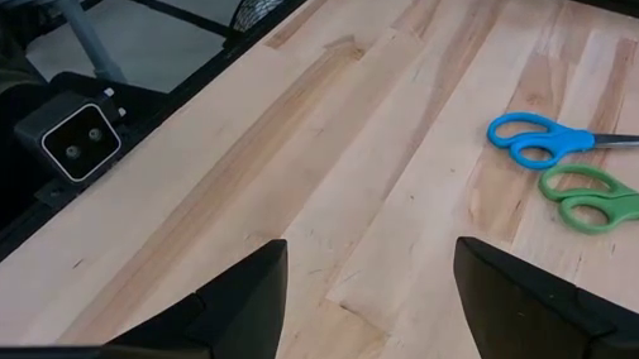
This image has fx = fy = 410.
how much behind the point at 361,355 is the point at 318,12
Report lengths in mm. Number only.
206
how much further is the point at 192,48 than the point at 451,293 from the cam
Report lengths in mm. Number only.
1517
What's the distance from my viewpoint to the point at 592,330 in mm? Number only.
58
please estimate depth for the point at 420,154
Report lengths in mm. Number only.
308
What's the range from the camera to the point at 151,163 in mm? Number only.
311
